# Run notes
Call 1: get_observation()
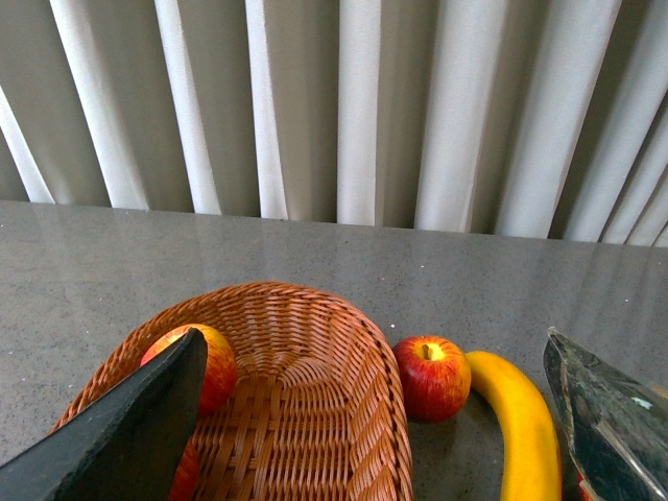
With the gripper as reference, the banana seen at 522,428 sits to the right.
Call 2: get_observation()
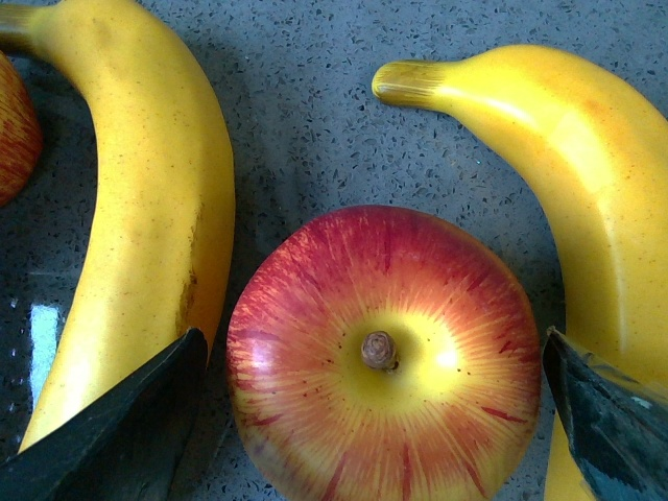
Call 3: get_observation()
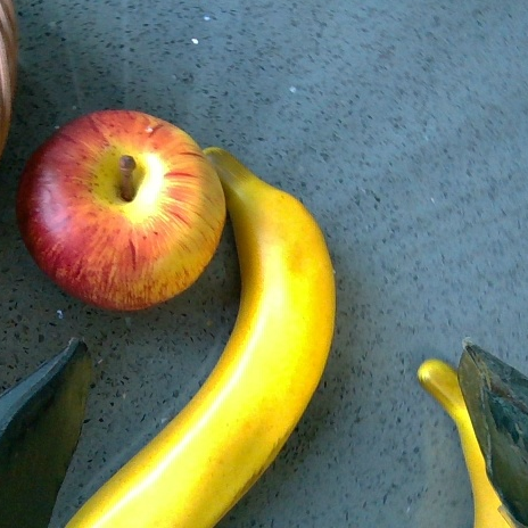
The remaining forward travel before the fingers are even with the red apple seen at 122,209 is 5.8 cm.
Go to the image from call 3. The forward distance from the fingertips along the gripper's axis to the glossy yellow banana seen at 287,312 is 6.3 cm.
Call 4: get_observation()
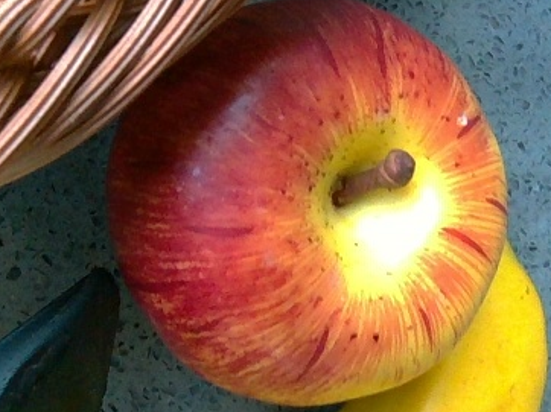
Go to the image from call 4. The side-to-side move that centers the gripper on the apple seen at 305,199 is 0.9 cm left.
